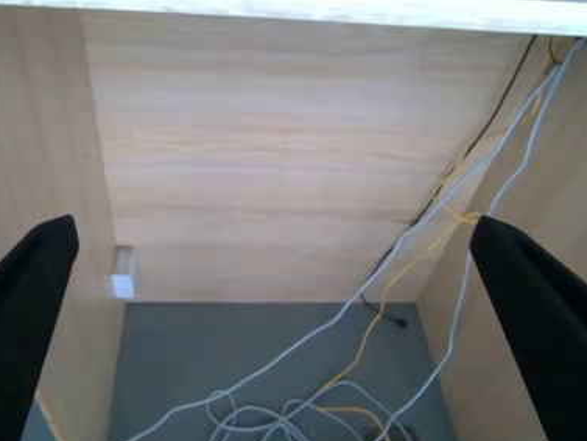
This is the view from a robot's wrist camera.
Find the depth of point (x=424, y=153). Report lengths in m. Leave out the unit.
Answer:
1.048
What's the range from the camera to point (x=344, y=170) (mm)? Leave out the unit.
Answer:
1055
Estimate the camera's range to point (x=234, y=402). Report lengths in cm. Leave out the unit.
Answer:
114.2
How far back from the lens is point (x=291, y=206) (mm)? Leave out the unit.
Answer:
1105
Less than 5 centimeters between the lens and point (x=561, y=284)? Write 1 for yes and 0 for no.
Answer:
0
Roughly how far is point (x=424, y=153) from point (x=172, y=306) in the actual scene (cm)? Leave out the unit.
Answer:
69.1
